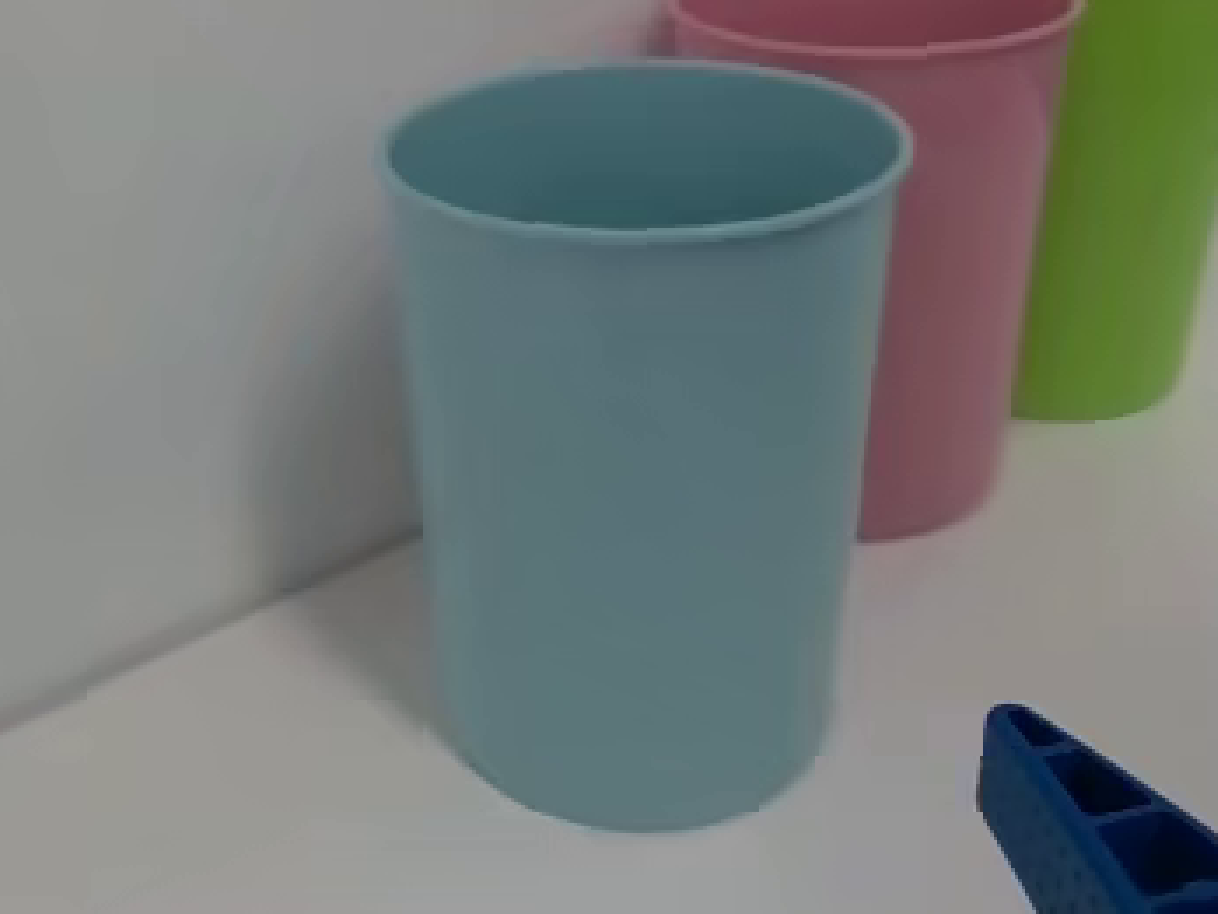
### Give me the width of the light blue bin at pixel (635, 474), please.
Approximately 0.144 meters.

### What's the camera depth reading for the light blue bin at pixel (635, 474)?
Approximately 0.394 meters.

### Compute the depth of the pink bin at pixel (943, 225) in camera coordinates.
Approximately 0.533 meters.

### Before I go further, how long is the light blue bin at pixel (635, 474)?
Approximately 0.269 meters.

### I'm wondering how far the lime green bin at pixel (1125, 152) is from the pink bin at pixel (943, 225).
Approximately 0.137 meters.

